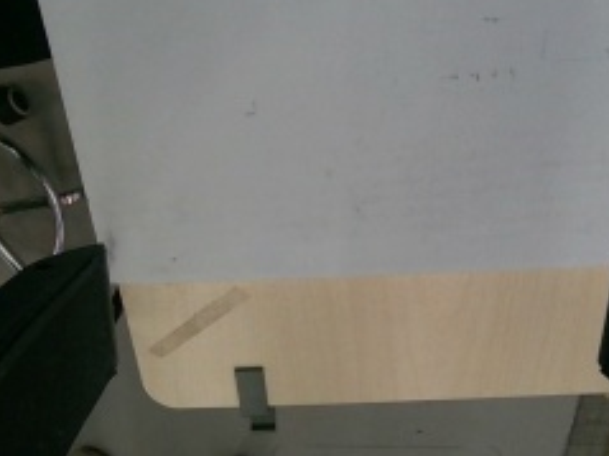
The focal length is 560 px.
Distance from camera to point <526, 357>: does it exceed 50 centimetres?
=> no
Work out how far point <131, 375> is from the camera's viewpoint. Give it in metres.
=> 1.31
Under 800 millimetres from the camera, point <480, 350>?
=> yes
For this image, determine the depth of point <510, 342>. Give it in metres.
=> 0.39
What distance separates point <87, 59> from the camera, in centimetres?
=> 28
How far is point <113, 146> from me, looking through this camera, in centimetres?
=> 31
